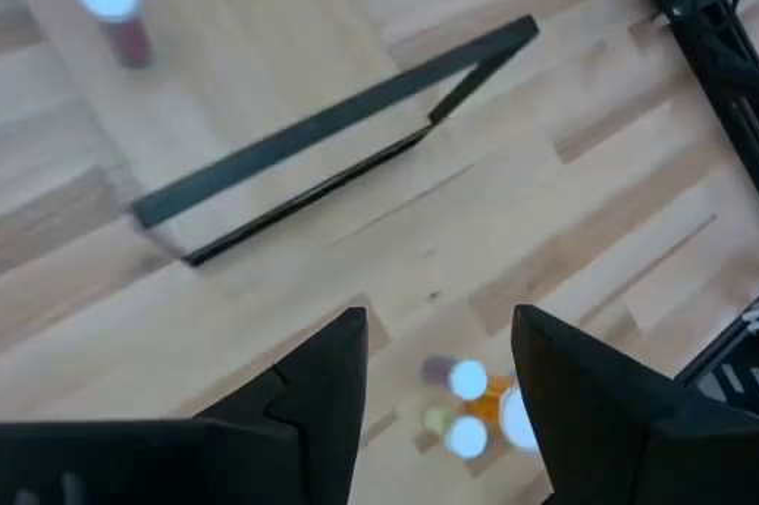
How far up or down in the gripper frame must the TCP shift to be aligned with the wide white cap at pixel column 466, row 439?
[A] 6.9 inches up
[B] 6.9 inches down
B
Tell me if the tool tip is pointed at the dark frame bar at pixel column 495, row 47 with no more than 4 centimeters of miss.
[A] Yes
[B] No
B
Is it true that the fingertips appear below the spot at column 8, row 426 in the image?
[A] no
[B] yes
A
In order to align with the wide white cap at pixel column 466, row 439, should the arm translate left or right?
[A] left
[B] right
B
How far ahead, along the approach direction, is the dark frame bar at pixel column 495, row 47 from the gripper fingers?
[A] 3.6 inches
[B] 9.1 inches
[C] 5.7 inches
C
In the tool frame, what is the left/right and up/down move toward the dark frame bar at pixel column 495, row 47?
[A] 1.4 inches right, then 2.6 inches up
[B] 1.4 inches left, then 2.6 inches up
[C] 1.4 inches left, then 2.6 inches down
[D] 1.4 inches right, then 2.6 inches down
A
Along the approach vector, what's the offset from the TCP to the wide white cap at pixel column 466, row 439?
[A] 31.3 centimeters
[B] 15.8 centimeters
B
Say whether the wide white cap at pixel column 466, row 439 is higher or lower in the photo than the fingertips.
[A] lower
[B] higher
A
